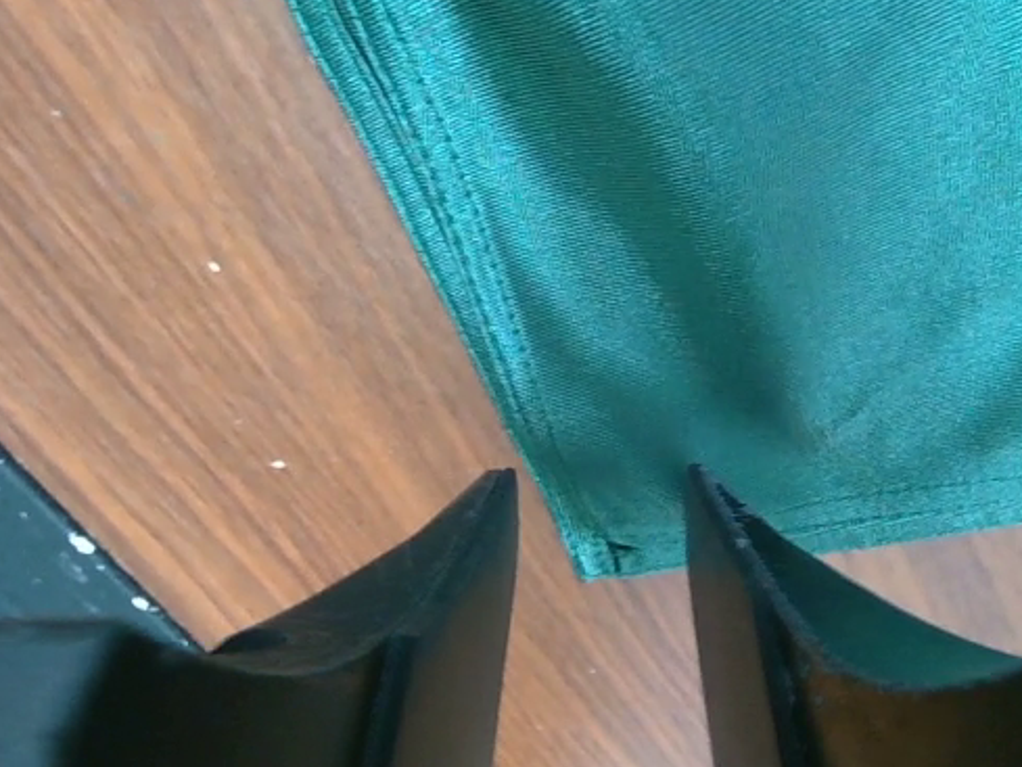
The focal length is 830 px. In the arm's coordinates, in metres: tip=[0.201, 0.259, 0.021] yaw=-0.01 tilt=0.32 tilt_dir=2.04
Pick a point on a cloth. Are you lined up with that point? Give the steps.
Cloth: at (828, 187)
Going straight down, the gripper lands at: (608, 444)
Error right in the image ≈ 0.033 m
Error up in the image ≈ 0.054 m
Image right, in the arm's axes = (cos(yaw), sin(yaw)) = (cos(-0.01), sin(-0.01)) = (1.000, -0.010)
Image up, in the arm's axes = (-sin(yaw), cos(yaw)) = (0.010, 1.000)
Move = error right × image right + error up × image up = 0.033 × (1.000, -0.010) + 0.054 × (0.010, 1.000) = (0.034, 0.054) m
Goal = tip + move = (0.201, 0.259) + (0.034, 0.054) = (0.235, 0.313) m
Length of the move = √(0.034² + 0.054²) = 0.064 m
Lined up (within 0.02 m)? 0.064 ≥ 0.02, so no
